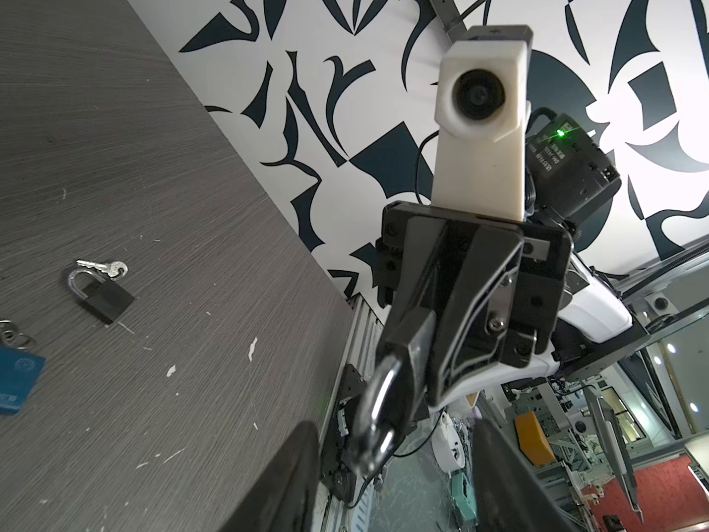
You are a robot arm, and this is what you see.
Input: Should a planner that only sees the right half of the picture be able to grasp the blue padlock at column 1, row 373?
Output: No
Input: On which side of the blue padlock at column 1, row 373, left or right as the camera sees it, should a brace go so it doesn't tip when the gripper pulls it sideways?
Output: Right
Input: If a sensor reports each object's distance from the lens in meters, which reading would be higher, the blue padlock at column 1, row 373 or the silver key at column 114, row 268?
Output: The silver key
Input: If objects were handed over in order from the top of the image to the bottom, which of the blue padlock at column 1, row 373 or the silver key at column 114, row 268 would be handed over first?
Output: The silver key
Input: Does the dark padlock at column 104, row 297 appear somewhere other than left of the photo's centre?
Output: No
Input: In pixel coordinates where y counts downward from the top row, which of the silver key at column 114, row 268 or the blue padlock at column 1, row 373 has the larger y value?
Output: The blue padlock
